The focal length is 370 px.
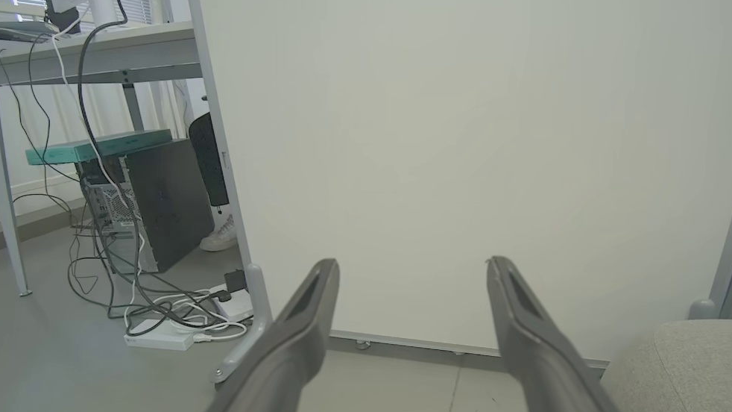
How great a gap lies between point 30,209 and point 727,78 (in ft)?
8.220

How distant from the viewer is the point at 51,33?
3.086 feet

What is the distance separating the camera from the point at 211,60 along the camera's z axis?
71.0 cm

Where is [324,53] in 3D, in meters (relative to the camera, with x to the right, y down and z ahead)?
(-0.069, -0.261, 0.635)

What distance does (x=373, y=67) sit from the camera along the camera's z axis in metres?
0.618

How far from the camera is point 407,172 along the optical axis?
66.5cm

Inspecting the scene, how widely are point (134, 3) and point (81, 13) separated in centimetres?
11.1

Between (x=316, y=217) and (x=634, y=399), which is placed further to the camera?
(x=316, y=217)

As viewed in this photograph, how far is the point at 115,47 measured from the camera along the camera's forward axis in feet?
2.626

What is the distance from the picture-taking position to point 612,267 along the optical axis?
0.601 metres

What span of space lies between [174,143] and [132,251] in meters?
0.428

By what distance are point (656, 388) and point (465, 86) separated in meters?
0.470

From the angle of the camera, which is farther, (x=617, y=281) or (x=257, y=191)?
(x=257, y=191)

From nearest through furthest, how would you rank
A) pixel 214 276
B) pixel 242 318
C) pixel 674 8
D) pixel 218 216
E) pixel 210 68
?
pixel 674 8 < pixel 210 68 < pixel 242 318 < pixel 214 276 < pixel 218 216

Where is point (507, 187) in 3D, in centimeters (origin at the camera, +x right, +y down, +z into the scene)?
(24.6, -3.2, 61.6)

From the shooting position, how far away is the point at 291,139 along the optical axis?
718 millimetres

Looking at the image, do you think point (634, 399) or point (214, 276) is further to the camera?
point (214, 276)

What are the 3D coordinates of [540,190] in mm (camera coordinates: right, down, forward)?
(299, -26, 599)

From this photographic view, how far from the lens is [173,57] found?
78.4cm

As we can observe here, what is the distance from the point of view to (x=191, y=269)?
4.725 ft

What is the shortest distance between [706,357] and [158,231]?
1.522 metres

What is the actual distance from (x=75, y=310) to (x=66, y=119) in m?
1.067

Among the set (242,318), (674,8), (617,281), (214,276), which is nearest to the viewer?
(674,8)
